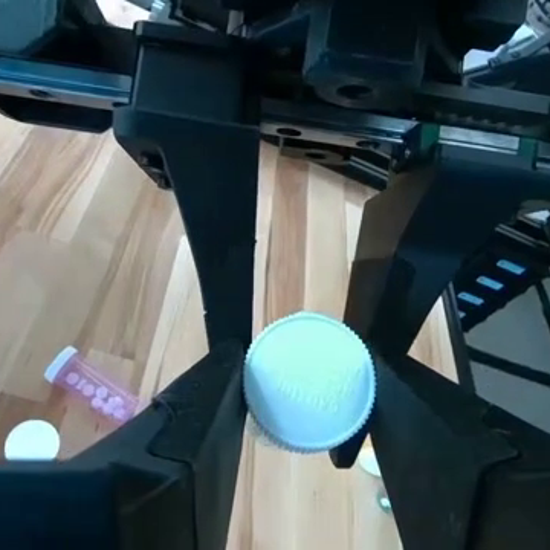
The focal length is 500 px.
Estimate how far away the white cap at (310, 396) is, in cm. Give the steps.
Physical size ≈ 2.7 cm
Opposite edges: (310, 312), (310, 452)
Size in pixels = 452 - 312 = 140 px
Distance from the camera = focal length · physical size / size in pixels = 500 · 2.7 / 140 = 9.6 cm
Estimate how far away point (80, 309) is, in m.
0.384
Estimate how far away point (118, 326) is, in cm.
39.0
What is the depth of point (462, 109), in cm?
11.3
